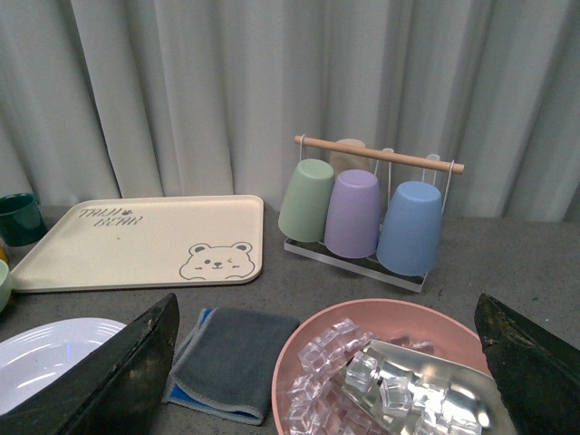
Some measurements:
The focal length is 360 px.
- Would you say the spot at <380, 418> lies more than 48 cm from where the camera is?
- no
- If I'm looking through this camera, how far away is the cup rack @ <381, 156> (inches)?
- Its depth is about 20.4 in.
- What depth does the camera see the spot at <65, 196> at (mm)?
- Maybe 751 mm.
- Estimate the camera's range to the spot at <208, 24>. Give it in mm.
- About 568 mm.
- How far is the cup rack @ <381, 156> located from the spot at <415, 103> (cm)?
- approx 20.1 cm
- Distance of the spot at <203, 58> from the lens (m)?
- Its depth is about 0.586 m.
